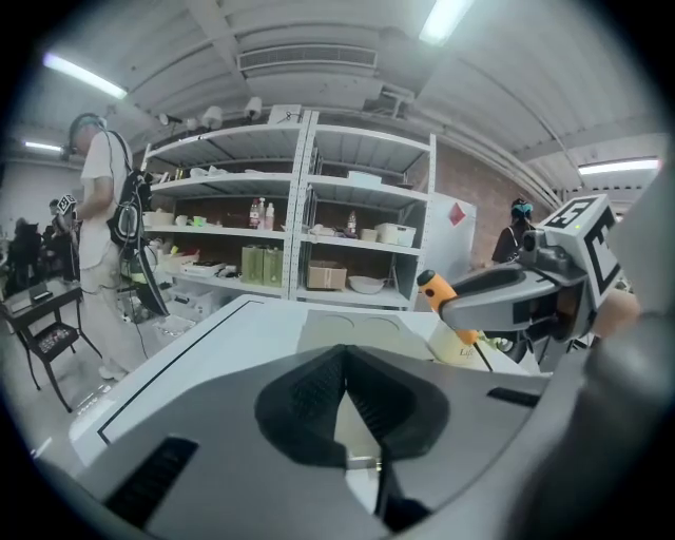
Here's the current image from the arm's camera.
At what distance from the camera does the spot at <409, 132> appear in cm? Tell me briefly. The depth of the spot at <409, 132> is 153 cm.
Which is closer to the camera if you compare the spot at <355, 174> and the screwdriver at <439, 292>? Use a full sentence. Depth-wise, of the spot at <355, 174> and the screwdriver at <439, 292>, the nearer is the screwdriver at <439, 292>.
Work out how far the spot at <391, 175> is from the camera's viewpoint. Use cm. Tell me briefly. The scene depth at the spot at <391, 175> is 160 cm.
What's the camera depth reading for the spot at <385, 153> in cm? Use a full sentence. The estimated depth of the spot at <385, 153> from the camera is 122 cm.
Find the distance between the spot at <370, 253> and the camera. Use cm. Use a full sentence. Measured from the camera, the spot at <370, 253> is 177 cm away.
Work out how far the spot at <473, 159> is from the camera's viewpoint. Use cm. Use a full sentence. The spot at <473, 159> lies at roughly 159 cm from the camera.
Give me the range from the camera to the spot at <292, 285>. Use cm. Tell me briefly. The scene depth at the spot at <292, 285> is 116 cm.
